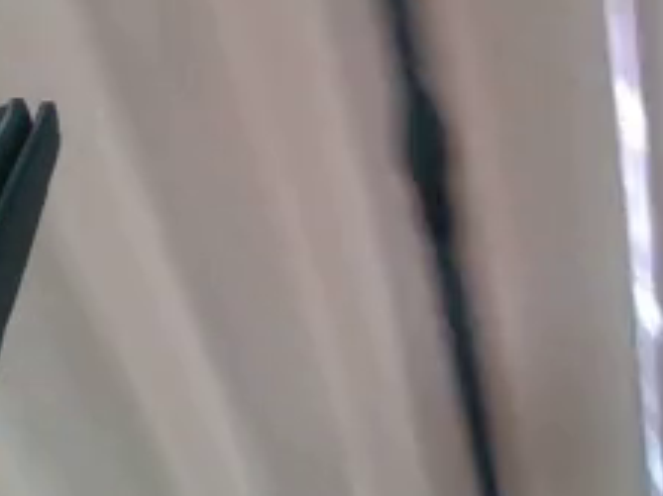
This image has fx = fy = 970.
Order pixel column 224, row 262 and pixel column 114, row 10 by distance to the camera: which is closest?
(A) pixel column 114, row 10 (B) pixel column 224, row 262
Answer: A
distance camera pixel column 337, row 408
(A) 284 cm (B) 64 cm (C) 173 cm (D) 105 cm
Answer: D
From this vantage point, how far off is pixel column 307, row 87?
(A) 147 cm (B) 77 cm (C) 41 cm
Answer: B
